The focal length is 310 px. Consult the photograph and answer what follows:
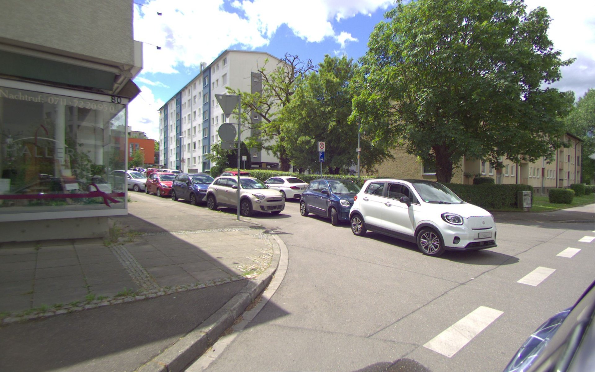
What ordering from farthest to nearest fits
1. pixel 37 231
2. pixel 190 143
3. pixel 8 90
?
pixel 190 143 → pixel 37 231 → pixel 8 90

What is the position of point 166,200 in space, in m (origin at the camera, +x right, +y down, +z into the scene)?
(-6.52, 0.91, 15.81)

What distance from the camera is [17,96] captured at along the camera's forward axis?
5.23 m

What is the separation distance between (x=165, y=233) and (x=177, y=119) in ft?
197

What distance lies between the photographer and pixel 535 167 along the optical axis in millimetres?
38098

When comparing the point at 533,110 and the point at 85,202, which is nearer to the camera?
the point at 85,202

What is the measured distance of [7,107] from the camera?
930 centimetres

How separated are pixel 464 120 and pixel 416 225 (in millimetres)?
13130

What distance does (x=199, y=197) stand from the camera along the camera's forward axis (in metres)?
15.2

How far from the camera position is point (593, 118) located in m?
61.8

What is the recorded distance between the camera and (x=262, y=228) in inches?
351

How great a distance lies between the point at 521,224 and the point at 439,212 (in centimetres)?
737

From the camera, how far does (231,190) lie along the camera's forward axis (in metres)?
12.9

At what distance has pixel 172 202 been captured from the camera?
15086 mm

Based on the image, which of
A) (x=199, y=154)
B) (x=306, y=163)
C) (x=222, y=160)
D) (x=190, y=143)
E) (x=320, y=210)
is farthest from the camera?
(x=190, y=143)

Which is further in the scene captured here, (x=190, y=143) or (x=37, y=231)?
(x=190, y=143)

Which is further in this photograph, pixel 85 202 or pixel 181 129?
pixel 181 129

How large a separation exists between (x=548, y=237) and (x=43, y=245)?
39.6 feet

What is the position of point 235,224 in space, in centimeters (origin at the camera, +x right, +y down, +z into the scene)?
(-172, 119, 912)

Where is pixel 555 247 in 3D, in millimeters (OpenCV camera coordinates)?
(6202, 1482, 7277)

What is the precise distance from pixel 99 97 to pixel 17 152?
1618 mm

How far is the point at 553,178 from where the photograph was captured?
4392 cm

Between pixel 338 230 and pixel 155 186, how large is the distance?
14.6m
